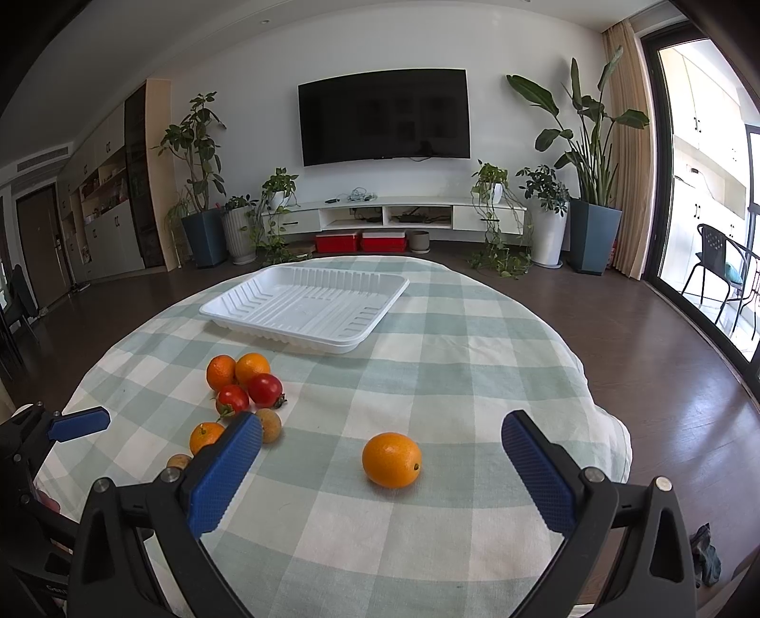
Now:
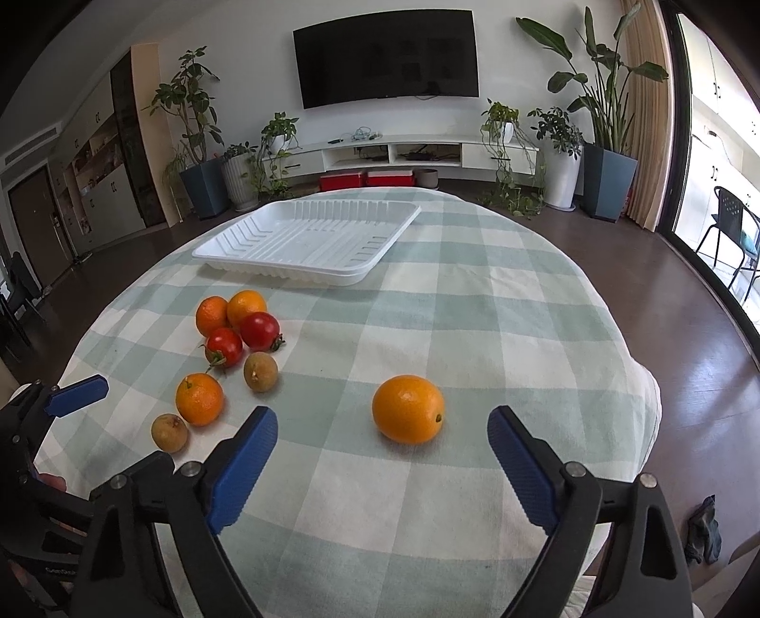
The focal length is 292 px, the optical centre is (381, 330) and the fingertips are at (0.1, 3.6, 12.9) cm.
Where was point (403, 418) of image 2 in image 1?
[386, 466]
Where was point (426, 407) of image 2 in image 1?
[405, 457]
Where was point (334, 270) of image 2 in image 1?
[329, 340]
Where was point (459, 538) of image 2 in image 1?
[434, 563]
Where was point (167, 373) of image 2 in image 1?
[177, 419]
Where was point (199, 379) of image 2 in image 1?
[211, 427]
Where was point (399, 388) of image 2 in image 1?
[383, 443]
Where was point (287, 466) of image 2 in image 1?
[287, 504]
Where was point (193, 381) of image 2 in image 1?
[207, 429]
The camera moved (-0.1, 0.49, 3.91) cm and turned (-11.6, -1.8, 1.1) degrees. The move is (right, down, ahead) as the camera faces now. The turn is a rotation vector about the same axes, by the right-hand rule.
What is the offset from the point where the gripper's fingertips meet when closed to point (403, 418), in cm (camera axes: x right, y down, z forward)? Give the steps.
Same point in image 1: (386, 466)
Lens distortion: too large to triangulate
Depth by eye ≈ 14.4 cm
Right of the camera ≈ 1.1 cm
Down from the camera ≈ 4.5 cm
From the fingertips = (right, down, depth) - fingertips = (1.1, 4.5, 14.4) - (0.1, 3.6, 12.9) = (1.0, 0.9, 1.5) cm
Between the fingers? maybe
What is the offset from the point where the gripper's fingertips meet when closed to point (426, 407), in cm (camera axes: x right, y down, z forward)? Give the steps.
Same point in image 1: (405, 457)
Lens distortion: too large to triangulate
Depth by eye ≈ 14.4 cm
Right of the camera = (x - centre x) · depth / focal length = (426 - 381) · 14.4 / 292 = 2.2 cm
Down from the camera = (y - centre y) · depth / focal length = (407 - 330) · 14.4 / 292 = 3.8 cm
From the fingertips = (right, down, depth) - fingertips = (2.2, 3.8, 14.4) - (0.1, 3.6, 12.9) = (2.1, 0.2, 1.5) cm
Between the fingers? maybe
